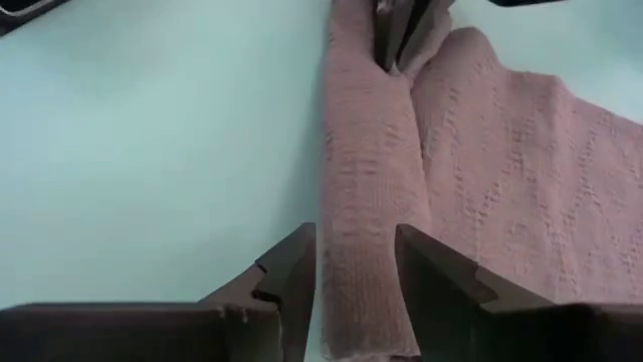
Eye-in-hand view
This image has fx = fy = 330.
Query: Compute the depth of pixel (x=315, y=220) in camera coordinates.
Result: 17.6 cm.
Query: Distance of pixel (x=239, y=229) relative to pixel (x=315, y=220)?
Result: I get 4.0 cm.
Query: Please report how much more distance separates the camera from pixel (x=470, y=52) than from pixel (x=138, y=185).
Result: Depth difference is 9.0 cm.
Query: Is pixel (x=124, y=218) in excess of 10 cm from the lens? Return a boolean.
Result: true
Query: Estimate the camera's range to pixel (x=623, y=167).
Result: 27.4 cm from the camera.
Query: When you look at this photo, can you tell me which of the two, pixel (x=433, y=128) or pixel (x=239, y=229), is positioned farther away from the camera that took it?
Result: Pixel (x=433, y=128) is deeper.
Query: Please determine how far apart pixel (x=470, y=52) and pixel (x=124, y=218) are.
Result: Around 24.7 cm, point to point.
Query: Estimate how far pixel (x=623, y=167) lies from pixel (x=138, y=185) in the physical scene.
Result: Approximately 36.4 cm.
